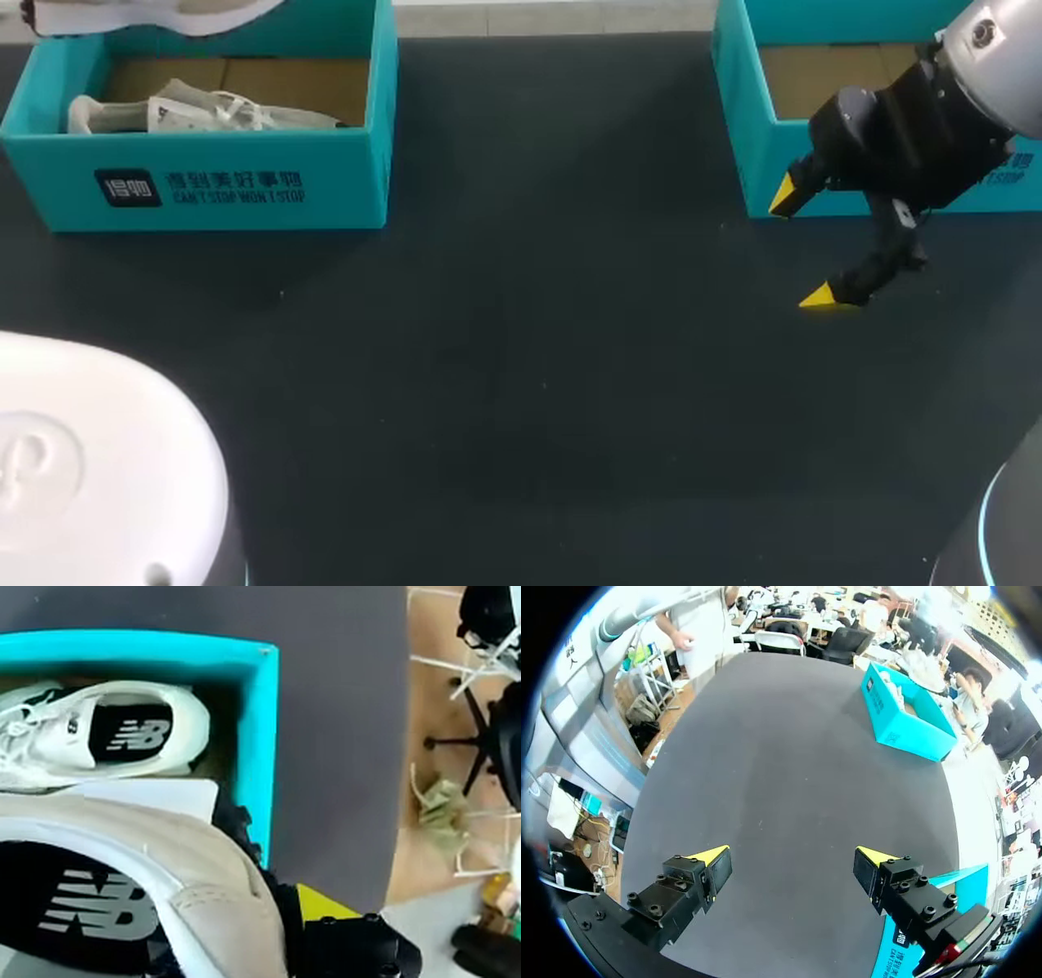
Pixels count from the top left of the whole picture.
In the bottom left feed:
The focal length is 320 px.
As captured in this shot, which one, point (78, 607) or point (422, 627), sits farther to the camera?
point (422, 627)

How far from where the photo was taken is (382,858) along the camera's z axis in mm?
420

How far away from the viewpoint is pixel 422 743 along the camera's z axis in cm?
129.3

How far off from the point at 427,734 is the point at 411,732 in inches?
3.64

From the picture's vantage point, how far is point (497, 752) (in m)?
0.945

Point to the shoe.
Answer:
[218, 906]

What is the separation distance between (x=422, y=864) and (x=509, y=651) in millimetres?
1063

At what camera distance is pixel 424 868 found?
4.608 ft

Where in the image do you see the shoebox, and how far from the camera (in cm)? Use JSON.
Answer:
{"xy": [98, 651], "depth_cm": 20.5}

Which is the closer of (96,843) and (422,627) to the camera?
(96,843)

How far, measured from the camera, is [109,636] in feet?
0.579

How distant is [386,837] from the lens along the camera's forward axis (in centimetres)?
41.6

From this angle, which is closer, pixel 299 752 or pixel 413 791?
pixel 299 752

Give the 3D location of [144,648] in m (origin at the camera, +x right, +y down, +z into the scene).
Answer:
(-0.084, -0.094, 0.202)

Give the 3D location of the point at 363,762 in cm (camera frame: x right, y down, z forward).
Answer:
(13.2, -2.4, 38.9)

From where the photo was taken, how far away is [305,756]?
369mm

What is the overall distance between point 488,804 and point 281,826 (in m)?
1.679

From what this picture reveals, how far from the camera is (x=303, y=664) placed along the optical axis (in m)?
0.353

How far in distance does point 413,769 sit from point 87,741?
1.361 m
